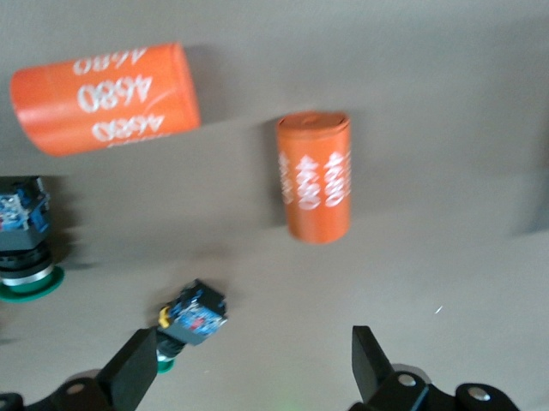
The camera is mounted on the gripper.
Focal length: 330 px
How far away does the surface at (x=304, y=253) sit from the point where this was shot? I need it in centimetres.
It's 28.2 centimetres away.
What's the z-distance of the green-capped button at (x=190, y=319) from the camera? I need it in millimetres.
About 259 millimetres.
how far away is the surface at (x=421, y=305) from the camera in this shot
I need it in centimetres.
That's 34.3 centimetres.
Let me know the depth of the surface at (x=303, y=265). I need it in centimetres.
The surface at (x=303, y=265) sits about 28.8 centimetres away.
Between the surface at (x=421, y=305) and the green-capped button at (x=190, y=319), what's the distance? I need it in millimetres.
233 millimetres or so.
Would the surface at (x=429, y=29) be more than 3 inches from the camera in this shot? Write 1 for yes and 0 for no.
1
